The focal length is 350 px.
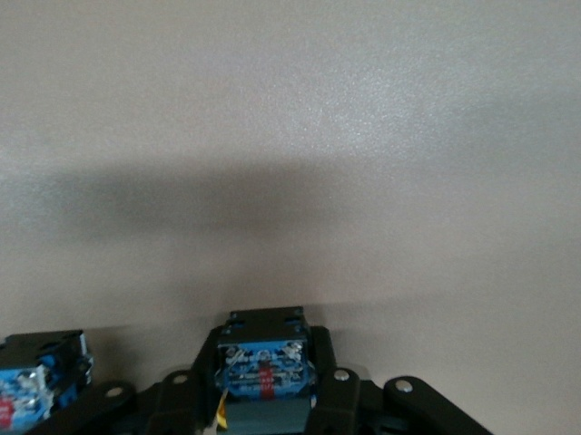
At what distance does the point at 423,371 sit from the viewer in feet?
0.522

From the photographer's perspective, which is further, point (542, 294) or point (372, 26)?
point (542, 294)

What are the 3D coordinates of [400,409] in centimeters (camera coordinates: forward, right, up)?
(10.0, 3.1, -5.5)

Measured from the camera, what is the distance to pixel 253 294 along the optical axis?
0.498ft

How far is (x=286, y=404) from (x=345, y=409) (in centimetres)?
4.0

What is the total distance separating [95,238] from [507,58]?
18.1 centimetres

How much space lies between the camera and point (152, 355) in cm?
15.6

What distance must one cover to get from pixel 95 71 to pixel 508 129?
164 millimetres

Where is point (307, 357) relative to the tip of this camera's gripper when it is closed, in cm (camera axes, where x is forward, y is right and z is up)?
(-3.5, 1.6, 0.9)

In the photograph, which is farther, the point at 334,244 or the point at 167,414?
the point at 334,244

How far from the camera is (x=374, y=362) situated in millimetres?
158

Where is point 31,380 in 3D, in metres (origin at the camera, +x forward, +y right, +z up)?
(0.131, -0.098, -0.061)

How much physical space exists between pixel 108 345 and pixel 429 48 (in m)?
0.183

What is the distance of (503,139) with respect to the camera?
0.141 metres

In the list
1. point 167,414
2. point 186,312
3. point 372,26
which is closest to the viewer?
point 167,414

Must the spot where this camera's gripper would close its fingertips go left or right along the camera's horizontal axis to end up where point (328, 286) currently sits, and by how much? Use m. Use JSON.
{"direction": "right", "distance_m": 0.026}

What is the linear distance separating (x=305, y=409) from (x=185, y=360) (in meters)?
0.061

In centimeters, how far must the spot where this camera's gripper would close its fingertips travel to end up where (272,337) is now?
3.7

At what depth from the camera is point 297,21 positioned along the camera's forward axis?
0.433 feet

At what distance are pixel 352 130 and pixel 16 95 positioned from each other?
13.2 cm

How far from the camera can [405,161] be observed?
0.142 m

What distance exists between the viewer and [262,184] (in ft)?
0.469

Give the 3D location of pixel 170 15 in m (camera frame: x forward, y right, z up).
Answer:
(0.131, -0.046, 0.077)

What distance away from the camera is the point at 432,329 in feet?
0.510

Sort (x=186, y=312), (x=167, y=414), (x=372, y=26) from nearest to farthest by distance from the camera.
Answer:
1. (x=167, y=414)
2. (x=372, y=26)
3. (x=186, y=312)
